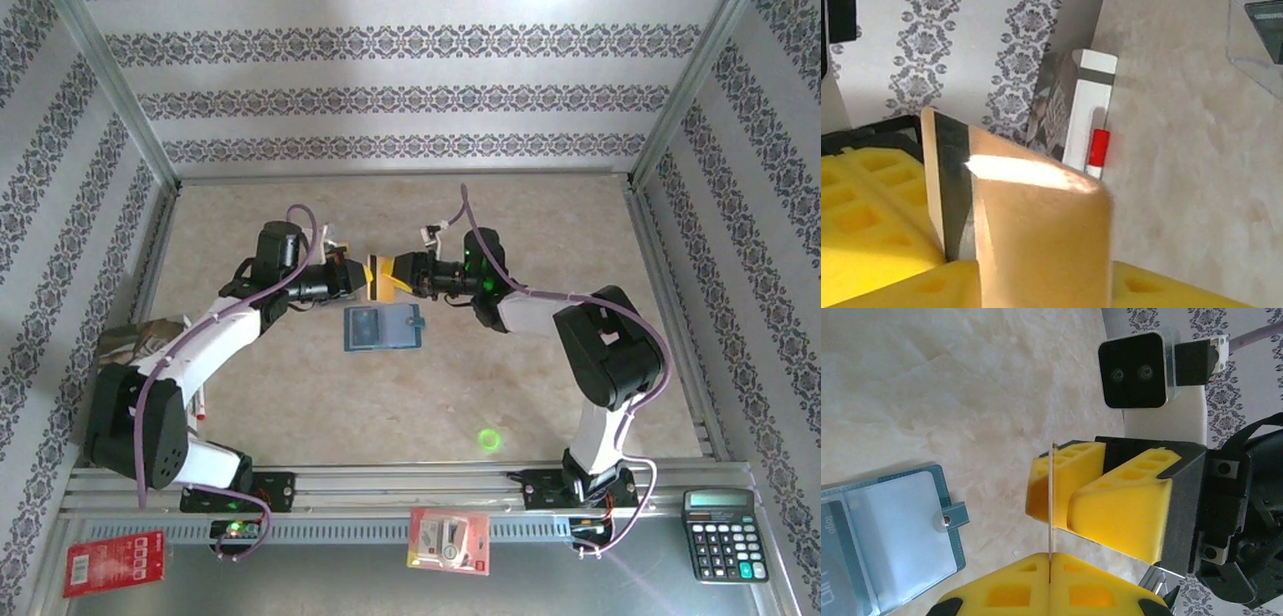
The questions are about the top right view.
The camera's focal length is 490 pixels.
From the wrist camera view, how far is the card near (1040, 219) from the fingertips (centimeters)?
1.7 cm
